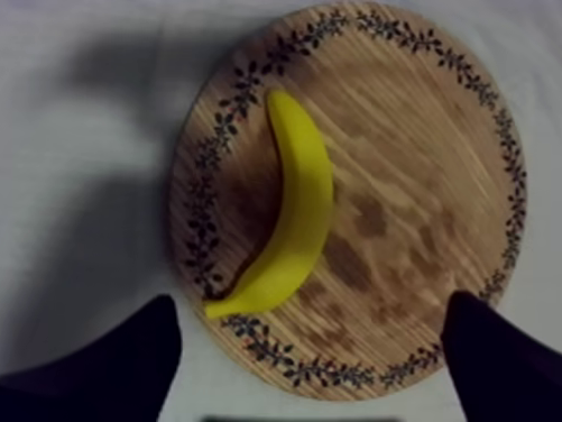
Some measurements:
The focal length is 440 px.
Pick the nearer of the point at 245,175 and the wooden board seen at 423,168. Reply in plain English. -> Between the point at 245,175 and the wooden board seen at 423,168, the one more in the foreground is the point at 245,175.
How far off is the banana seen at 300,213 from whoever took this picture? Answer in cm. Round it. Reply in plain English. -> The banana seen at 300,213 is at a depth of 26 centimetres.
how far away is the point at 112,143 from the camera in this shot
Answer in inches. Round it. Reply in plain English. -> The estimated depth of the point at 112,143 from the camera is 10 inches.
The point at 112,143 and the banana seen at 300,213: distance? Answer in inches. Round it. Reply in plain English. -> The segment joining the point at 112,143 and the banana seen at 300,213 has a length of 5 inches.
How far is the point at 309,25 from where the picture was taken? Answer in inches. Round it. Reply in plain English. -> The distance from the camera to the point at 309,25 is 11 inches.
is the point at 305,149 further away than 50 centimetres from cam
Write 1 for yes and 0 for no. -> 0
